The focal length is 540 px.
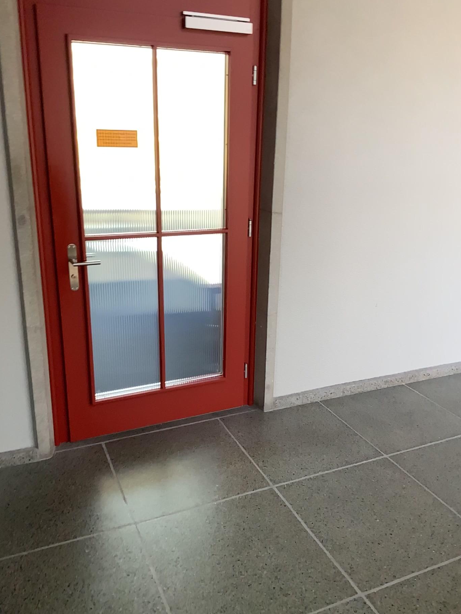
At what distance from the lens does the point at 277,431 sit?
122 inches

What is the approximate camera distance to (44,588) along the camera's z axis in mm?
1996

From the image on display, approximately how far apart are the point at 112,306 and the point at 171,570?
1296mm

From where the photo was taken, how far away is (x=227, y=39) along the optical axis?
2.64 m

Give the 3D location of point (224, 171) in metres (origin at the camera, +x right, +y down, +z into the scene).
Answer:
(-0.03, -0.71, 2.84)

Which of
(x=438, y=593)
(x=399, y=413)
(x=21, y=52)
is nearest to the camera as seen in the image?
(x=438, y=593)

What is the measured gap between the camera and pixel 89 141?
8.22 ft

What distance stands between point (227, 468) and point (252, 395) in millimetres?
659

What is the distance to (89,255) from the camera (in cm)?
268

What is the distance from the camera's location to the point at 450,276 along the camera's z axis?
11.9 feet

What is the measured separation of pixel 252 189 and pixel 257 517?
1641 millimetres

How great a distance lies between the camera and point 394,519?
2386 millimetres

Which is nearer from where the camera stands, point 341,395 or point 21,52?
point 21,52

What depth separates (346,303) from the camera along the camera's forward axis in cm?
335

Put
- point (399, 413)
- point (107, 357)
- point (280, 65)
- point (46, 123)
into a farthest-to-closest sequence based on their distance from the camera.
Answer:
point (399, 413) > point (107, 357) > point (280, 65) > point (46, 123)

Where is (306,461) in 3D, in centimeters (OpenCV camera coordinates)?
(39, 80, 280)

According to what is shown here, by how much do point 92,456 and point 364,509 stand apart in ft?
4.47

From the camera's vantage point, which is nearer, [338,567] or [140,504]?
[338,567]

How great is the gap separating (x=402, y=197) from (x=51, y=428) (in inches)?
94.6

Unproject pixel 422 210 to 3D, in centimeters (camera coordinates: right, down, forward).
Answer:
(120, -61, 338)

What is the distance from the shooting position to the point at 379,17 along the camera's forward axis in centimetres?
288

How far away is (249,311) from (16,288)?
1273 mm

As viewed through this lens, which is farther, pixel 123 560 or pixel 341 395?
pixel 341 395
